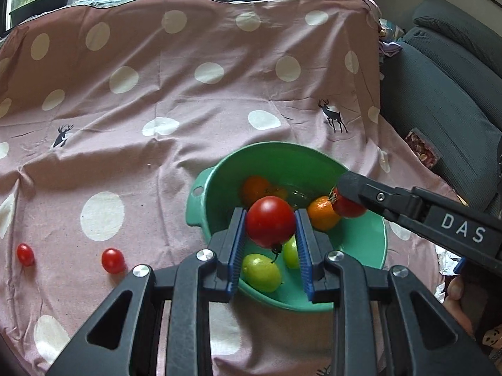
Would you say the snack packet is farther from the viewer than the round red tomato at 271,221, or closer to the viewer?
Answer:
farther
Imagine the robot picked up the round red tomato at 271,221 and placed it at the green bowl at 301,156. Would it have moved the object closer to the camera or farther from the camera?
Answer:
farther
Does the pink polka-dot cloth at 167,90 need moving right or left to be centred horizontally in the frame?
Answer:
right
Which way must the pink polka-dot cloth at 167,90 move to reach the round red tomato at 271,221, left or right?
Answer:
right
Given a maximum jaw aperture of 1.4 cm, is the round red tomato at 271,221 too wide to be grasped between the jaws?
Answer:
yes
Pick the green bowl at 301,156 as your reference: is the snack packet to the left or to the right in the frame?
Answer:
right
